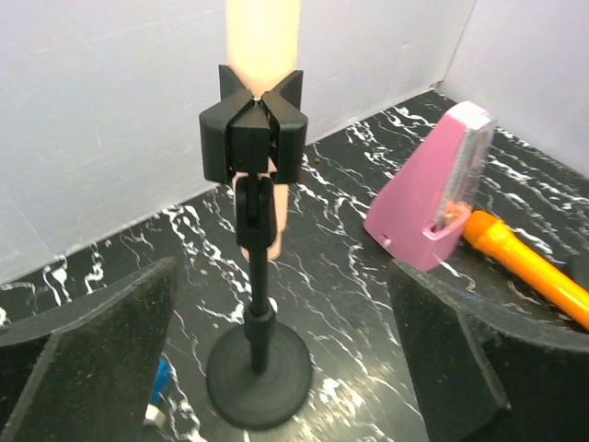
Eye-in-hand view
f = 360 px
Point (x=502, y=171) appears at a camera distance of 599 millimetres.
Of point (x=419, y=390) and point (x=303, y=365), the camera is farther from point (x=303, y=365).
The range from the camera to point (x=394, y=349) is 397 millimetres.
The straight-line distance between point (x=502, y=171) and point (x=303, y=365) is 475 millimetres.
